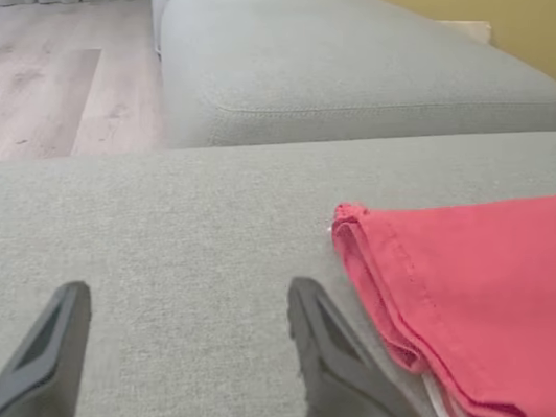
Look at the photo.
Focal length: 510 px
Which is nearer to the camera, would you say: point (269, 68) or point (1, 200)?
point (1, 200)
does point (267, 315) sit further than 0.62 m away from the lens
No
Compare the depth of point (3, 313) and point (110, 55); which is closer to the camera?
point (3, 313)
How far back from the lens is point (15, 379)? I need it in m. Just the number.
0.069
